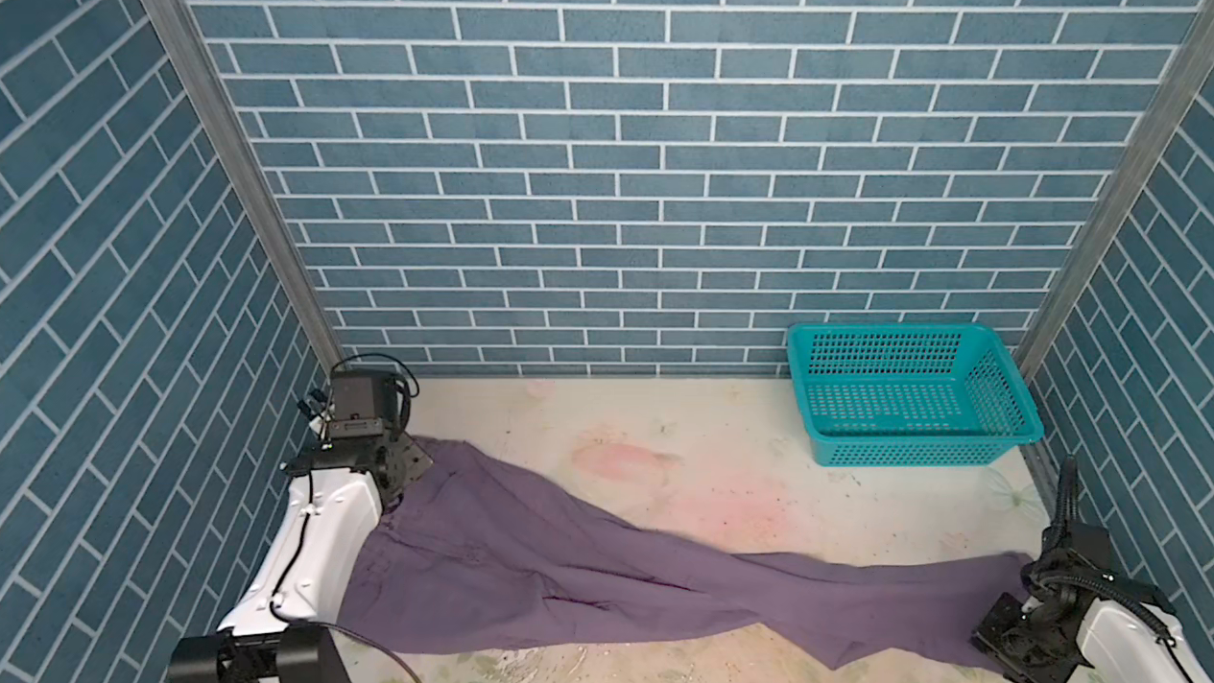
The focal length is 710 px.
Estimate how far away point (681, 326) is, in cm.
118.8
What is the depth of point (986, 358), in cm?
117.0
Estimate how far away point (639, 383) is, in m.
1.237
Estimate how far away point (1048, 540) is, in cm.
73.6
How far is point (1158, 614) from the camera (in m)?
0.579
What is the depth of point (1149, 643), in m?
0.545
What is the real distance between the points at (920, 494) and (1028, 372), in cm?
34.2
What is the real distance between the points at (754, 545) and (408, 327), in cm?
68.1
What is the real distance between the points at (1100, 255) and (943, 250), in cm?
22.4
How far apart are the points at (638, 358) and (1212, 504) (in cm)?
83.1
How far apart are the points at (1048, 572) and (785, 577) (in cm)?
32.1
